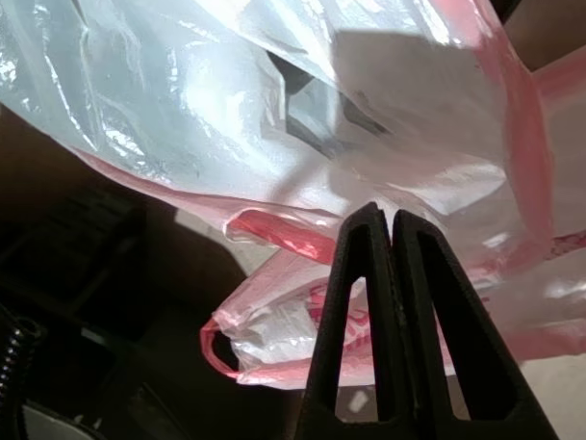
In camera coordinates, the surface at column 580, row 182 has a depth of 353 mm.
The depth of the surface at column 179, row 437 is 466 mm.
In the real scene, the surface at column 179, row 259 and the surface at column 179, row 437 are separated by 199 mm, point to point.
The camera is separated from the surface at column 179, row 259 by 619 mm.
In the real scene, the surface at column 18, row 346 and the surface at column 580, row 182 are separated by 348 mm, point to point.
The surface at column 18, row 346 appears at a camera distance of 384 mm.
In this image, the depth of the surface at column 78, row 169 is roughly 617 mm.
